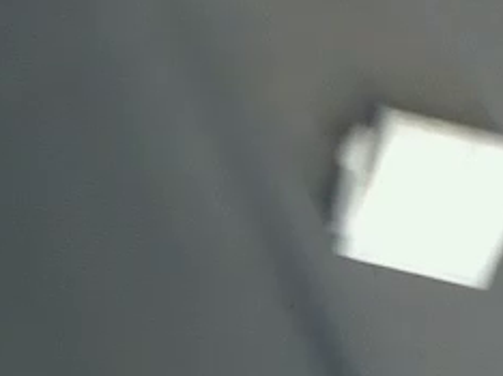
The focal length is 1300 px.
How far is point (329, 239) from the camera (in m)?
0.232
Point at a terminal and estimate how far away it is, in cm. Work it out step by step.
Location: (430, 198)
Opposite edges: (411, 274), (447, 122)
Span in pixels = √((447 - 411)² + (274 - 122)²) = 156 px
Physical span ≈ 2.6 cm
Distance = focal length · physical span / span in pixels = 1300 · 2.6 / 156 = 21.7 cm
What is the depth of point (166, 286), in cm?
23.6
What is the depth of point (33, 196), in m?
0.231
